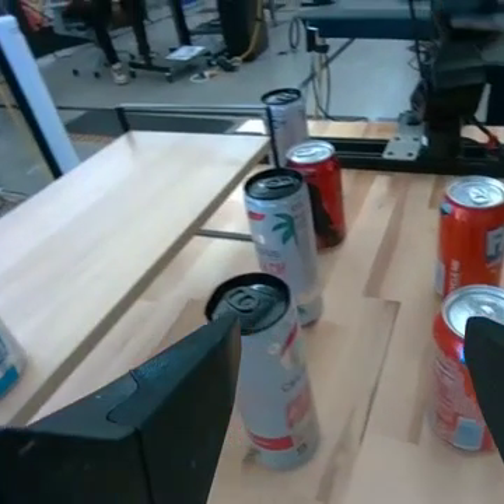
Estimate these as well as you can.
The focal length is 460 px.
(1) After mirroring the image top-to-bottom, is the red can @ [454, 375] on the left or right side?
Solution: Right
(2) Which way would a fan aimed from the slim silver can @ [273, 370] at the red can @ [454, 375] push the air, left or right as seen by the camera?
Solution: Right
